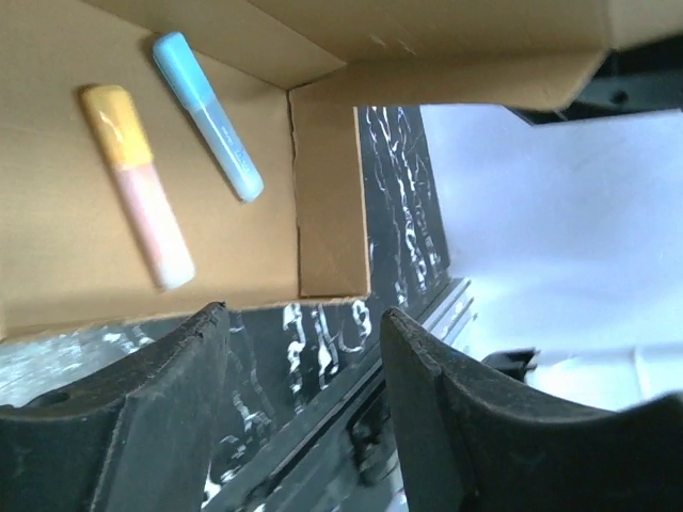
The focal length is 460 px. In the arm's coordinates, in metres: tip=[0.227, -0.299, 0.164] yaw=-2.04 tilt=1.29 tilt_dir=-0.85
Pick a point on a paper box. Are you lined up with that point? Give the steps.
Paper box: at (36, 264)
Where the gripper would land, going straight down: (91, 331)
Gap right in the image ≈ -0.024 m
Gap up in the image ≈ 0.032 m
Image right, in the arm's axes = (cos(yaw), sin(yaw)) = (cos(-2.04), sin(-2.04)) = (-0.452, -0.892)
Image up, in the arm's axes = (-sin(yaw), cos(yaw)) = (0.892, -0.452)
Move = gap right × image right + gap up × image up = -0.024 × (-0.452, -0.892) + 0.032 × (0.892, -0.452) = (0.039, 0.007) m
New position = tip + move = (0.227, -0.299) + (0.039, 0.007) = (0.266, -0.292) m
Length of the move = √(0.039² + 0.007²) = 0.040 m
Lined up (within 0.02 m)? 0.040 ≥ 0.02, so no
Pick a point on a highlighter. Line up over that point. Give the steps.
Highlighter: at (112, 114)
Where the gripper would land, going straight down: (91, 331)
Gap right in the image ≈ -0.003 m
Gap up in the image ≈ 0.115 m
Image right, in the arm's axes = (cos(yaw), sin(yaw)) = (cos(-2.04), sin(-2.04)) = (-0.452, -0.892)
Image up, in the arm's axes = (-sin(yaw), cos(yaw)) = (0.892, -0.452)
Move = gap right × image right + gap up × image up = -0.003 × (-0.452, -0.892) + 0.115 × (0.892, -0.452) = (0.104, -0.049) m
New position = tip + move = (0.227, -0.299) + (0.104, -0.049) = (0.331, -0.348) m
Length of the move = √(0.104² + (-0.049)²) = 0.115 m
Lined up already (within 0.02 m)? 0.115 ≥ 0.02, so no
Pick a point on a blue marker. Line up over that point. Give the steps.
Blue marker: at (175, 59)
Where the gripper would land, going straight down: (91, 331)
Gap right in the image ≈ 0.029 m
Gap up in the image ≈ 0.167 m
Image right, in the arm's axes = (cos(yaw), sin(yaw)) = (cos(-2.04), sin(-2.04)) = (-0.452, -0.892)
Image up, in the arm's axes = (-sin(yaw), cos(yaw)) = (0.892, -0.452)
Move = gap right × image right + gap up × image up = 0.029 × (-0.452, -0.892) + 0.167 × (0.892, -0.452) = (0.136, -0.101) m
New position = tip + move = (0.227, -0.299) + (0.136, -0.101) = (0.363, -0.400) m
Length of the move = √(0.136² + (-0.101)²) = 0.169 m
Lined up already (within 0.02 m)? 0.169 ≥ 0.02, so no
